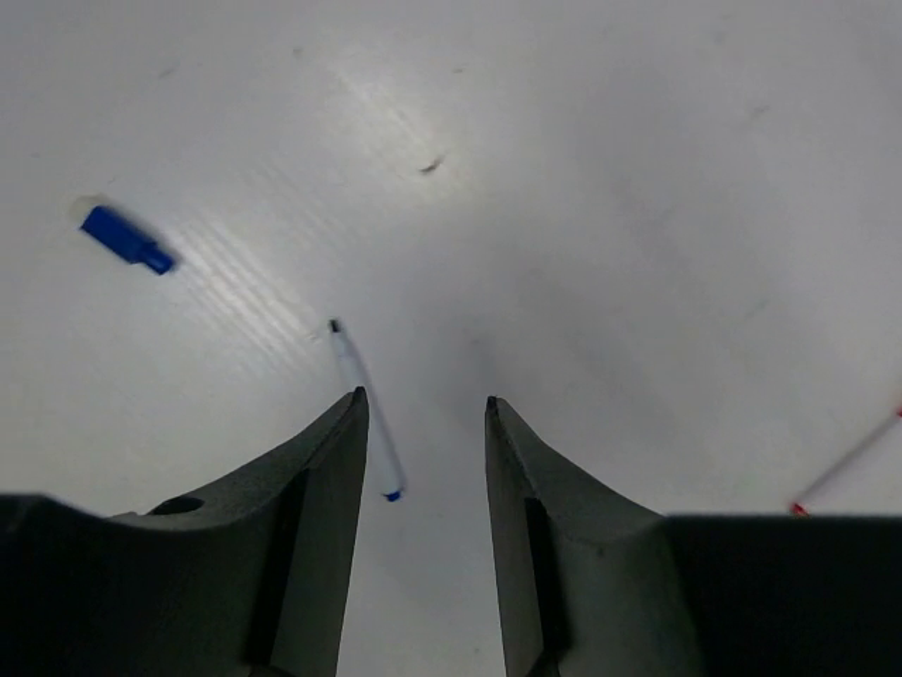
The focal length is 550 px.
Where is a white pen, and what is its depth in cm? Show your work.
Position in the image: (384, 459)
Endpoints: (333, 318), (397, 498)
Span in the image = sqrt((397 - 333)^2 + (498 - 318)^2) = 191 px
True span: about 9.1 cm
Distance from the camera = focal length * true span / span in the image = 550 * 9.1 / 191 = 26.2 cm
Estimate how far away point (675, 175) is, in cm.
24.4
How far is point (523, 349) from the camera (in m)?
0.255
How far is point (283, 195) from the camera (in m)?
0.233
